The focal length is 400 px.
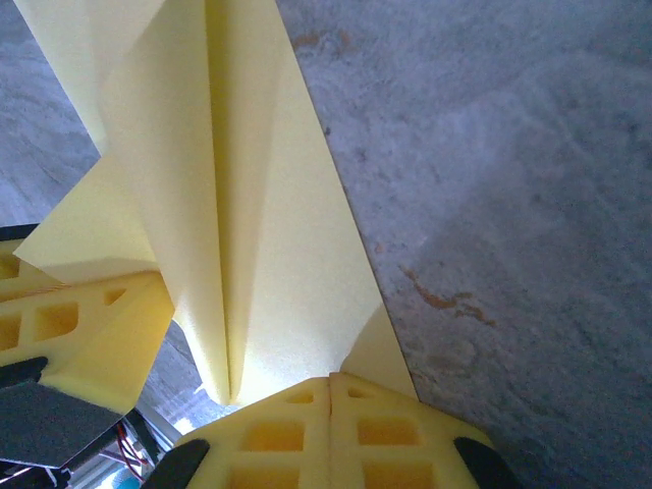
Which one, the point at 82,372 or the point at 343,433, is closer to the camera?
the point at 343,433

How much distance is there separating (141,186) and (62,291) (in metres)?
0.045

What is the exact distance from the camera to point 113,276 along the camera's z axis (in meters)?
0.114

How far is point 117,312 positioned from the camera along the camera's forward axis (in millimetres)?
106

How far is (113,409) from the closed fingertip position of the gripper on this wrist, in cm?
6.6

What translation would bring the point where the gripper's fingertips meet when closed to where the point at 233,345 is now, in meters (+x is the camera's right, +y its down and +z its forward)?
(-0.030, -0.005, 0.028)

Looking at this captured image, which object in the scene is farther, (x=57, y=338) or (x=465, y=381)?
(x=57, y=338)

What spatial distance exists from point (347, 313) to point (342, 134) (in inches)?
1.38

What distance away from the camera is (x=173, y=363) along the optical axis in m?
0.192

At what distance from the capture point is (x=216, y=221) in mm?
93

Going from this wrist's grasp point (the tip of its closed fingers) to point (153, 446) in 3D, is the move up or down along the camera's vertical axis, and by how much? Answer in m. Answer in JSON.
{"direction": "down", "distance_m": 0.166}

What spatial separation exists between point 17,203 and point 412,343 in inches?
14.25

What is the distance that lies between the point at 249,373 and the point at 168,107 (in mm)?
83

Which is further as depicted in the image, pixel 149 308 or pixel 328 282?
pixel 149 308

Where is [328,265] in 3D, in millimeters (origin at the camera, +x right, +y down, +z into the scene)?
(0, 4, 76)

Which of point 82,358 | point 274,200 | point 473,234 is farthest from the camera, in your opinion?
point 82,358

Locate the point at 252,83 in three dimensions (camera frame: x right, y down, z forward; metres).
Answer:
(-0.013, -0.027, 0.067)

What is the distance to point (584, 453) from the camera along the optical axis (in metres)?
0.056

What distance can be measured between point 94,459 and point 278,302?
0.494m

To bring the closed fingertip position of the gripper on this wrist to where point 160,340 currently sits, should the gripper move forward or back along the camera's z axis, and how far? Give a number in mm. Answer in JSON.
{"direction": "forward", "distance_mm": 27}

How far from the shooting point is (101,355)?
0.337ft

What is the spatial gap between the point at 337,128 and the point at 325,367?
57 millimetres

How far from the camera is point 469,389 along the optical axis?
0.065 m

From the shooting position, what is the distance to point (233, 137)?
76 millimetres

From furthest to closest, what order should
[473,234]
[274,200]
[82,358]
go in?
[82,358] > [274,200] > [473,234]

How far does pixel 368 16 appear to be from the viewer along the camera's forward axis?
49 millimetres

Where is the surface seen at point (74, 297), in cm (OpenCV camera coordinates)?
(-6.9, 1.5, 10.8)
